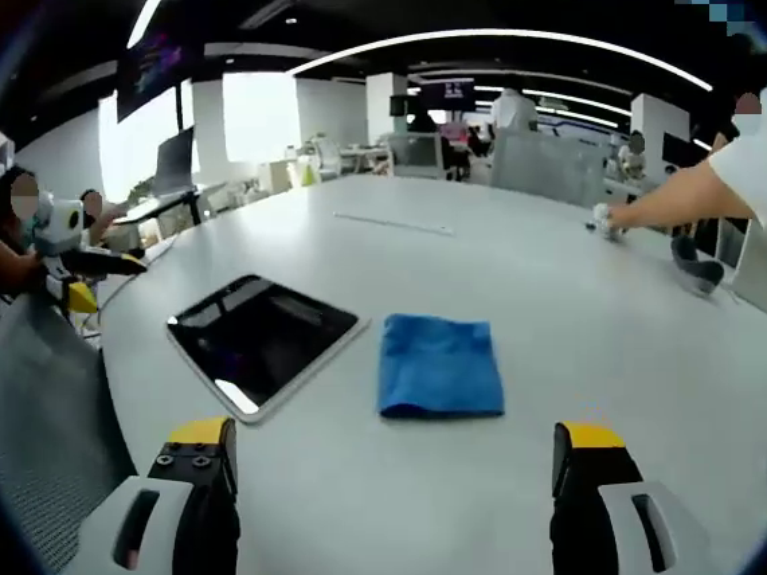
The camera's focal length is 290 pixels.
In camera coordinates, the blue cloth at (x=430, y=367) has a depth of 223 millimeters.
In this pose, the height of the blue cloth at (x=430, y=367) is 23 millimeters.
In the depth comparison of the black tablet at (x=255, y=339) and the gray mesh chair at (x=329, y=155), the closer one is the black tablet.
